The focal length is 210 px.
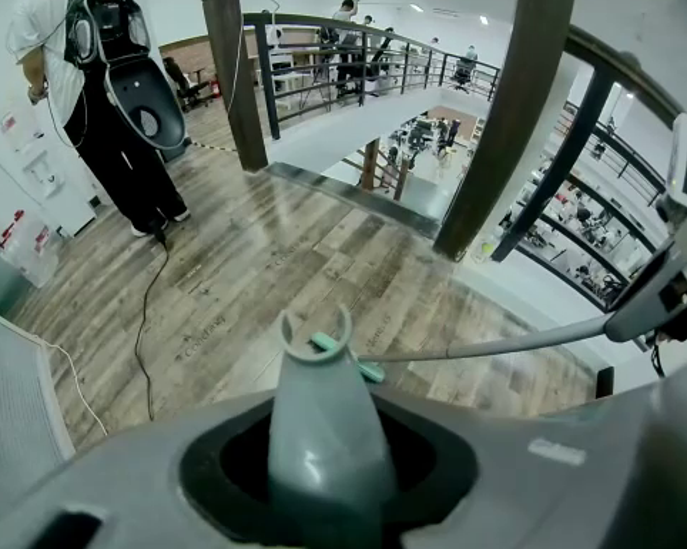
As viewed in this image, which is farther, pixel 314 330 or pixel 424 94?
pixel 424 94

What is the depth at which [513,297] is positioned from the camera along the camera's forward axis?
80.3 centimetres

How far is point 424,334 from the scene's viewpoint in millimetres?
775

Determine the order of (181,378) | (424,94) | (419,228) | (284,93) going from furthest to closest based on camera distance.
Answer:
(424,94), (284,93), (419,228), (181,378)

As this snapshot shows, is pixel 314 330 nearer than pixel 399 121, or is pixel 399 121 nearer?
pixel 314 330

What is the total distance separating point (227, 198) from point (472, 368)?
1538mm

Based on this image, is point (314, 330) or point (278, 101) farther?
point (278, 101)

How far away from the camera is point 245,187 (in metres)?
1.271

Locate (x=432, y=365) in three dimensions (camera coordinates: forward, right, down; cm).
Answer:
(70.9, 32.1, 31.8)

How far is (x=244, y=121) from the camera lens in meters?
1.092

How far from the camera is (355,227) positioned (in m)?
1.082

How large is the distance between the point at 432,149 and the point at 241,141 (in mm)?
5363

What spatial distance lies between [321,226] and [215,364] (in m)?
0.790

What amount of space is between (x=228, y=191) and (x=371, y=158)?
2342 mm

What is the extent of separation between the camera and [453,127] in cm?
511.6

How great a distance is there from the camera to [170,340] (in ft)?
2.225

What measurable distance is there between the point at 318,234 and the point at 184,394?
890 mm

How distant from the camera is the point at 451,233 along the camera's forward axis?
0.896 m

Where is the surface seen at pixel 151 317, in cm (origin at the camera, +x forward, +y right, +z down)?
(72.0, -83.9, 18.5)

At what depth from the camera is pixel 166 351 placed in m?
0.649

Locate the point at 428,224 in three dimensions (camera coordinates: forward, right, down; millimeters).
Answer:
(1129, 458, -269)

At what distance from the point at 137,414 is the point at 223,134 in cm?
259.2

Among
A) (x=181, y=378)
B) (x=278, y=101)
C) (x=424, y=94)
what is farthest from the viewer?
(x=424, y=94)
